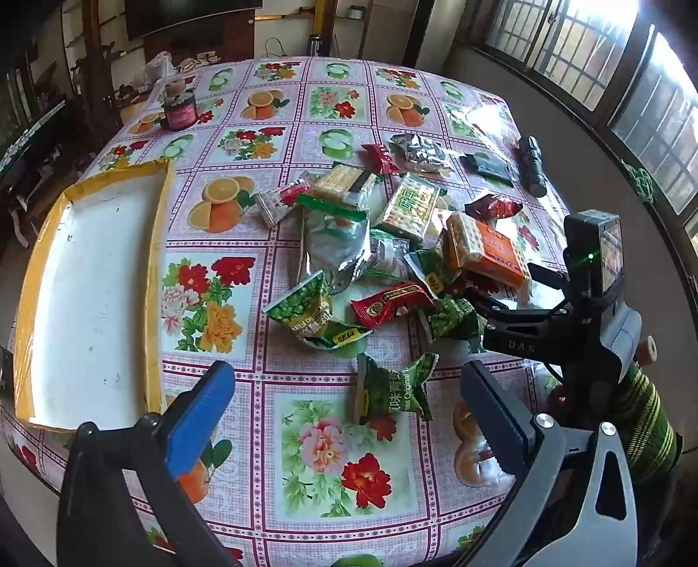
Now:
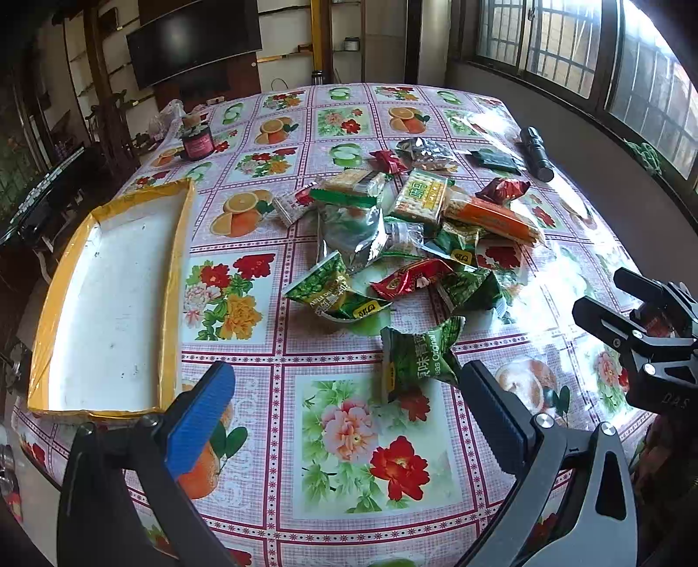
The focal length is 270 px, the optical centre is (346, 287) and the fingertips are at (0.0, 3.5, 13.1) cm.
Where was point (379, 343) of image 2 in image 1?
[354, 366]
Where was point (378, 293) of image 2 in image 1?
[358, 316]
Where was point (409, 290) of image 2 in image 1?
[388, 318]
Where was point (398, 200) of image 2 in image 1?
[387, 211]
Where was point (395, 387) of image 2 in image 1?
[367, 413]
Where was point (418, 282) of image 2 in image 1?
[398, 311]
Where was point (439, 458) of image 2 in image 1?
[400, 473]
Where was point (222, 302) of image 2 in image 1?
[201, 309]
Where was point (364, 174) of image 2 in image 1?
[354, 177]
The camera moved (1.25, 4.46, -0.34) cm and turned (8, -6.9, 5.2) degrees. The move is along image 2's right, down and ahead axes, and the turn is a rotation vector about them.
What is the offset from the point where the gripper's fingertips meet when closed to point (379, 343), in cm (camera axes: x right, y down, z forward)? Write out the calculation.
Same point in image 1: (354, 366)
Lens distortion: small
Without the rotation = (354, 366) rotated by (-8, 6.9, -5.2) degrees = (398, 408)
Disparity in y = 408 − 343 = 65 px
Pixels from centre = 408 − 287 = 121 px
Depth = (focal length × move down − pixels from centre × move ahead) ÷ disparity = (270 × 4.46 − 121 × (-0.34)) ÷ 65 = (1204.2 − (-41.14)) ÷ 65 = 1245.34 ÷ 65 = 19.2 cm
Right of the camera ≈ 2.4 cm
Down from the camera ≈ 4.1 cm
From the fingertips = (right, down, depth) − fingertips = (2.4, 4.1, 19.2) − (0.0, 3.5, 13.1) = (2.4, 0.6, 6.1) cm
Would the fingertips close on that exact spot? no
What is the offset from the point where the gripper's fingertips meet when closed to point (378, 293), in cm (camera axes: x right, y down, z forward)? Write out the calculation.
Same point in image 1: (358, 316)
Lens distortion: small
Without the rotation = (358, 316) rotated by (-8, 6.9, -5.2) degrees = (396, 353)
Disparity in y = 353 − 293 = 60 px
Pixels from centre = 353 − 287 = 66 px
Depth = (focal length × move down − pixels from centre × move ahead) ÷ disparity = (270 × 4.46 − 66 × (-0.34)) ÷ 60 = (1204.2 − (-22.44)) ÷ 60 = 1226.64 ÷ 60 = 20.4 cm
Right of the camera = (x − centre x) × depth ÷ focal length = (378 − 346) × 20.4 ÷ 270 = 2.4 cm
Down from the camera = (y − centre y) × depth ÷ focal length = (293 − 287) × 20.4 ÷ 270 = 0.5 cm
From the fingertips = (right, down, depth) − fingertips = (2.4, 0.5, 20.4) − (0.0, 3.5, 13.1) = (2.4, -3.0, 7.3) cm
Would the fingertips close on that exact spot? no
